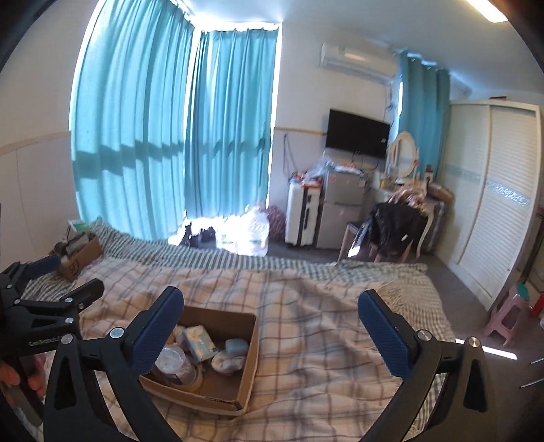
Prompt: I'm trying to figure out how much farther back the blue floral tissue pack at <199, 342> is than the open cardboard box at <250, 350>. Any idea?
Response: 5 cm

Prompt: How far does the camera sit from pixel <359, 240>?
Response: 130 cm

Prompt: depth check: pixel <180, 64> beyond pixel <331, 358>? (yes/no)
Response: Yes

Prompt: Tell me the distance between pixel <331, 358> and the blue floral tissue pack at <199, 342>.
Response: 26 cm

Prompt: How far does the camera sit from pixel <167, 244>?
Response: 74 cm

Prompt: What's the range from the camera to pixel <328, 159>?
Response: 202 cm

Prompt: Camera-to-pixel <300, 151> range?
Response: 209 cm

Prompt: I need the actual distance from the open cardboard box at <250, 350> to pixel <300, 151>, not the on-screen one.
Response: 209 cm

